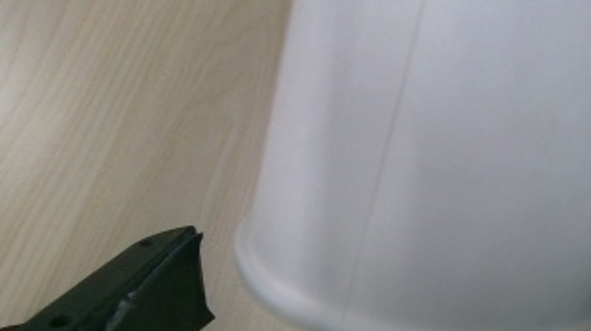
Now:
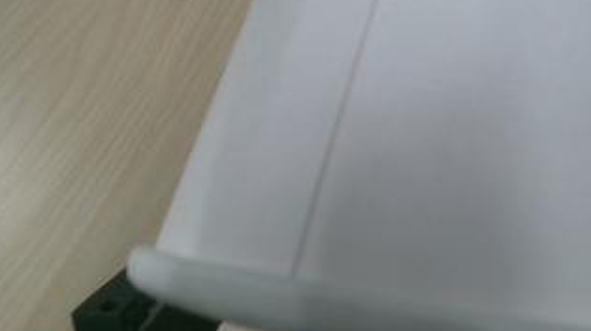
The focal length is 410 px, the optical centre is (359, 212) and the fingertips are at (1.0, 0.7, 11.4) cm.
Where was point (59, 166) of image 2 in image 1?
[71, 90]
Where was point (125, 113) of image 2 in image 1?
[130, 30]
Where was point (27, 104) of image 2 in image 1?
[30, 21]
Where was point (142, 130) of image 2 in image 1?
[150, 49]
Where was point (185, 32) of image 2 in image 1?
out of view
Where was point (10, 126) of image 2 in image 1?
[17, 46]
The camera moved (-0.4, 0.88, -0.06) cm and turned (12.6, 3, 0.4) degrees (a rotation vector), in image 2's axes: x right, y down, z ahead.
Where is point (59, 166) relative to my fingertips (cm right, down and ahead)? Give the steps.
Match in image 1: (71, 90)
Lens distortion: small, but the point shifts too little to triangulate reliably
Depth ≈ 23.3 cm
Right of the camera ≈ -17.3 cm
Down from the camera ≈ -2.7 cm
Offset = (right, down, depth) − fingertips = (-17.3, -2.7, 23.3) − (1.0, 0.7, 11.4) = (-18.3, -3.4, 11.9) cm
Between the fingers? no
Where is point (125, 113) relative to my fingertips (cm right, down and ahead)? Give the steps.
Match in image 1: (130, 30)
Lens distortion: small, but the point shifts too little to triangulate reliably
Depth ≈ 25.4 cm
Right of the camera ≈ -14.7 cm
Down from the camera ≈ -6.2 cm
Offset = (right, down, depth) − fingertips = (-14.7, -6.2, 25.4) − (1.0, 0.7, 11.4) = (-15.7, -6.9, 14.0) cm
Between the fingers? no
